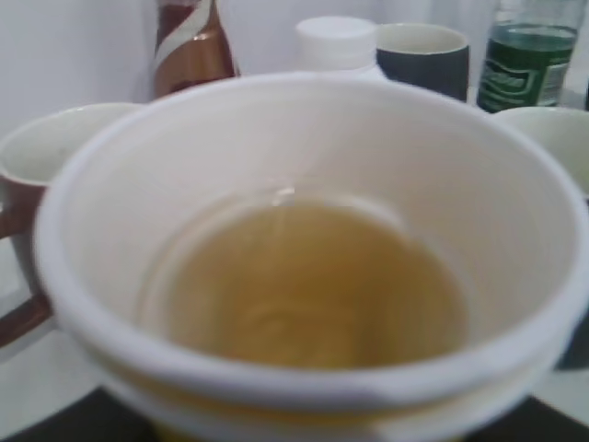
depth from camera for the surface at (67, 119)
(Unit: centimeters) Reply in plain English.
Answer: Looking through the camera, the surface at (67, 119) is about 22.3 cm away.
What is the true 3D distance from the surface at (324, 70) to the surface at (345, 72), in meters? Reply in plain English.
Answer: The straight-line distance between the surface at (324, 70) and the surface at (345, 72) is 0.010 m.
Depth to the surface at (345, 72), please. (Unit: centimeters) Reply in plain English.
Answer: The camera is separated from the surface at (345, 72) by 20.9 cm.
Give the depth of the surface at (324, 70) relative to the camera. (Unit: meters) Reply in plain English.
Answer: The estimated depth of the surface at (324, 70) from the camera is 0.208 m.
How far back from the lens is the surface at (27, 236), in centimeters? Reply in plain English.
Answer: The depth of the surface at (27, 236) is 18.2 cm.
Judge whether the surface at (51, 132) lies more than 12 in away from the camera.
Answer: No
